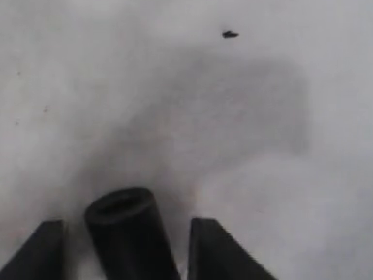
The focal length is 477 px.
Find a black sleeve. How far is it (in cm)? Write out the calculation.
Position in the image: (136, 265)
Opposite edges: (105, 278), (172, 254)
Size in the image = sqrt((172 - 105)^2 + (278 - 254)^2) = 71 px
Actual size ≈ 1.8 cm
Depth = focal length * actual size / size in the image = 477 * 1.8 / 71 = 12.1 cm
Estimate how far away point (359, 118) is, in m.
0.146
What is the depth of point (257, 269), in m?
0.089
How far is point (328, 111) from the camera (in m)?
0.143
